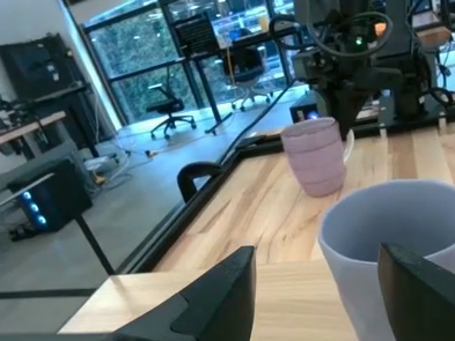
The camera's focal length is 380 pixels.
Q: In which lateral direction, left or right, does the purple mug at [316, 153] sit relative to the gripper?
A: Right.
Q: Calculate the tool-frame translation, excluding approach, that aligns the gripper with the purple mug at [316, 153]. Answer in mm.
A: 41 millimetres right and 73 millimetres down.
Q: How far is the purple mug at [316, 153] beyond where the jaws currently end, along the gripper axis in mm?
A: Approximately 436 millimetres.
